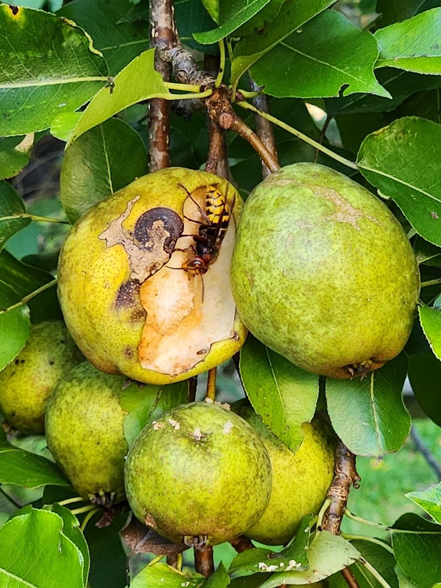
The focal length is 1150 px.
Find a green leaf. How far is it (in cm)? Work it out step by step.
Position in the image: (320, 61)
Edges: (251, 71), (377, 52)
Size in pixels = sqrt((377 - 251)^2 + (71 - 52)^2) = 127 px
True size: about 4.1 cm
Depth = focal length * true size / size in pixels = 1150 * 4.1 / 127 = 37.1 cm
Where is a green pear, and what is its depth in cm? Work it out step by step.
Position in the image: (151, 280)
Edges: (143, 381), (162, 169)
Size in pixels = sqrt((162 - 143)^2 + (381 - 169)^2) = 213 px
True size: about 6.9 cm
Depth = focal length * true size / size in pixels = 1150 * 6.9 / 213 = 37.3 cm
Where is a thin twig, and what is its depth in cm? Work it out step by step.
Position in the image: (299, 135)
Edges: (237, 102), (357, 168)
Size in pixels = sqrt((357 - 237)^2 + (168 - 102)^2) = 137 px
True size: about 4.5 cm
Depth = focal length * true size / size in pixels = 1150 * 4.5 / 137 = 37.8 cm
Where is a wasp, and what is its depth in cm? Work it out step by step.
Position in the image: (209, 229)
Edges: (198, 275), (218, 184)
Size in pixels = sqrt((218 - 198)^2 + (275 - 184)^2) = 93 px
True size: about 3.1 cm
Depth = focal length * true size / size in pixels = 1150 * 3.1 / 93 = 38.3 cm
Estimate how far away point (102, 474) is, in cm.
39.2
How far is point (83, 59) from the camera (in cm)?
37.8
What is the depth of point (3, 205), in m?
0.430
